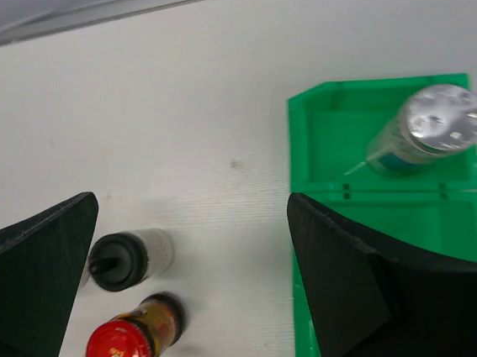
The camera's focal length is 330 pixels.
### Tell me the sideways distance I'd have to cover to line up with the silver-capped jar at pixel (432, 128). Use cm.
Right by 18.7 cm

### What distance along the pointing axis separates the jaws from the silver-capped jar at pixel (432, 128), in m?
0.105 m

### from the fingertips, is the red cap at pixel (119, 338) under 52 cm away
Yes

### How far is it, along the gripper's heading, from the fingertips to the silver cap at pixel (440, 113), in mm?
113 mm

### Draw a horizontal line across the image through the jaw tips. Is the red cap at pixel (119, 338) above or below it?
Below

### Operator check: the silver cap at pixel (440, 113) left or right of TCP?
Right

